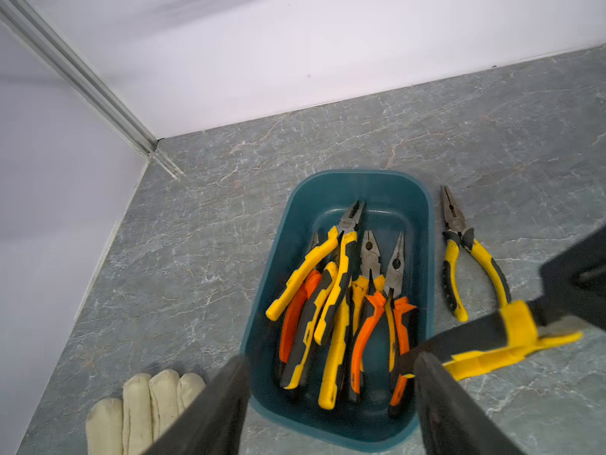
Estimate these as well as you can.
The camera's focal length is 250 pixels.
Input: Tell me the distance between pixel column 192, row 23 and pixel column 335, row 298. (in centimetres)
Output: approx 46.4 cm
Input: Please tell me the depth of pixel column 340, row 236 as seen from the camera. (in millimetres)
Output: It's roughly 308 mm from the lens.
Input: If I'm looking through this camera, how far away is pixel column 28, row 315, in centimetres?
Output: Depth: 40.9 cm.
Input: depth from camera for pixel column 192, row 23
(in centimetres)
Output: I'd say 42.8 cm.
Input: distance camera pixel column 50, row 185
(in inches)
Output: 17.9 in from the camera.
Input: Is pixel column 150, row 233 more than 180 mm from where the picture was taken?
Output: yes
